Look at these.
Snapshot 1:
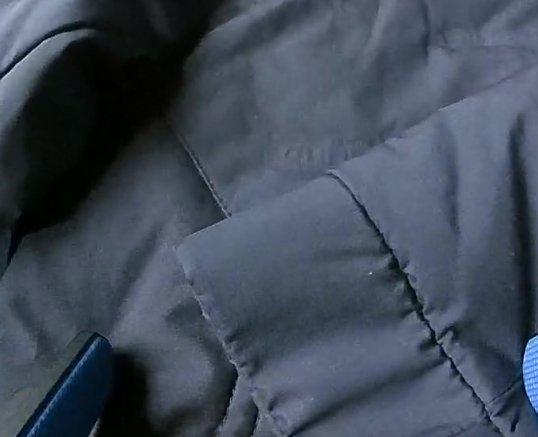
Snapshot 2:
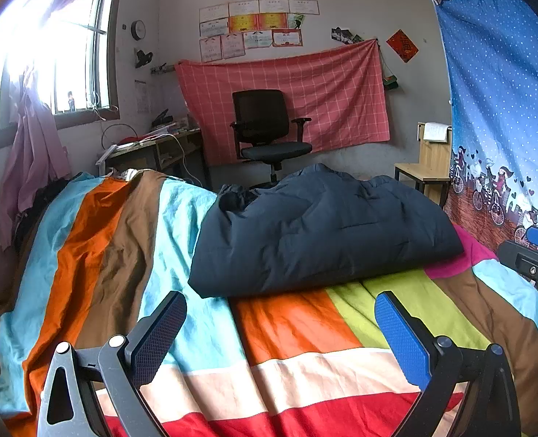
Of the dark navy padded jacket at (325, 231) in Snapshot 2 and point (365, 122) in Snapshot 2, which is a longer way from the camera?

point (365, 122) in Snapshot 2

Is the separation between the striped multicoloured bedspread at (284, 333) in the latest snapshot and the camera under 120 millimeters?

no

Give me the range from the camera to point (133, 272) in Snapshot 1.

116 millimeters

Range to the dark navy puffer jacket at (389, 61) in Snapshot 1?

144 millimeters

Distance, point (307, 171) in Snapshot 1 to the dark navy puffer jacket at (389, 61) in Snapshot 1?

51 millimeters

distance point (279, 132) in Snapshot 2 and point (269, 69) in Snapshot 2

615 millimeters

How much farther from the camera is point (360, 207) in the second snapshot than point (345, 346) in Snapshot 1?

252 millimeters

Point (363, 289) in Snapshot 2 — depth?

335 millimeters

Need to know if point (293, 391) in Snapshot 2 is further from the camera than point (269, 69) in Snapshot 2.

no

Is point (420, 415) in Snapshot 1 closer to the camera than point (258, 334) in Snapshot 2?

yes

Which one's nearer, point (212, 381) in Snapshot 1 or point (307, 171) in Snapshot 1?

point (212, 381) in Snapshot 1

